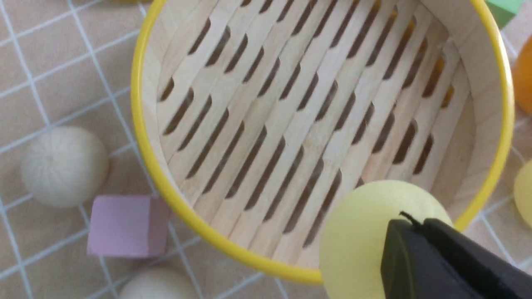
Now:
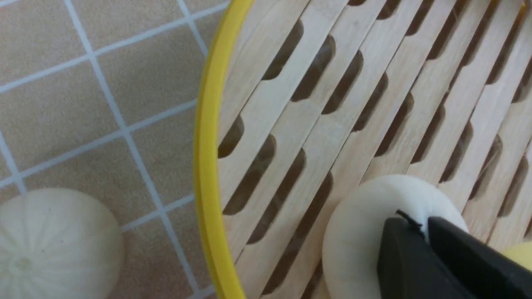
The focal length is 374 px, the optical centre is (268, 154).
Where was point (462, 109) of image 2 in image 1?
[312, 65]
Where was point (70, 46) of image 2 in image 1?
[79, 48]
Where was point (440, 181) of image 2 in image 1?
[299, 110]
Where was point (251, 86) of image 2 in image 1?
[178, 59]
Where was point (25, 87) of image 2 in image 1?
[54, 74]
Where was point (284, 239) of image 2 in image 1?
[197, 146]
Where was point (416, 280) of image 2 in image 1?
on the gripper
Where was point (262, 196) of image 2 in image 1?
[184, 122]
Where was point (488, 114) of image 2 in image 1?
[331, 67]
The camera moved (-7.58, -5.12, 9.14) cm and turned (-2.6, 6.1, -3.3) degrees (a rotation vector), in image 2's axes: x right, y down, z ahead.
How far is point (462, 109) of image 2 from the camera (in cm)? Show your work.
Match in image 1: (312, 65)
Lens distortion: small
Corrected for the turn = (312, 65) rotated by (2.6, -6.1, 3.3) degrees = (278, 49)
Parallax in x = 278 - 462 = -184 px
Pixels from centre = 278 - 268 = 10 px
Depth = (focal length * move right - pixels from centre * move ahead) / parallax = (374 * (-7.58) - 10 * 9.14) / (-184) = (-2834.92 - 91.4) / (-184) = -2926.32 / (-184) = 15.9 cm
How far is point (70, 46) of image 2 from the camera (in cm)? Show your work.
Match in image 1: (79, 48)
Lens distortion: small
Corrected for the turn = (79, 48) rotated by (2.6, -6.1, 3.3) degrees = (30, 9)
Parallax in x = 30 - 70 = -40 px
Pixels from centre = 30 - 268 = -238 px
Depth = (focal length * move right - pixels from centre * move ahead) / parallax = (374 * (-7.58) - (-238) * 9.14) / (-40) = (-2834.92 - (-2175.32)) / (-40) = -659.6 / (-40) = 16.5 cm
